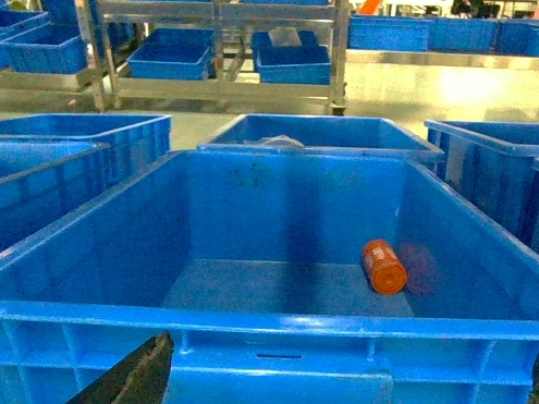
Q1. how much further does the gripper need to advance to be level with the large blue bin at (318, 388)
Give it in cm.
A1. Moving straight along its axis, the tool tip reaches the level of the large blue bin at (318, 388) after 5.8 centimetres.

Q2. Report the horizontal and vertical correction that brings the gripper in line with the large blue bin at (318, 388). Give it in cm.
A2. The lateral and vertical move bringing the gripper in line with the large blue bin at (318, 388) is 0.0 centimetres to the left and 7.8 centimetres down.

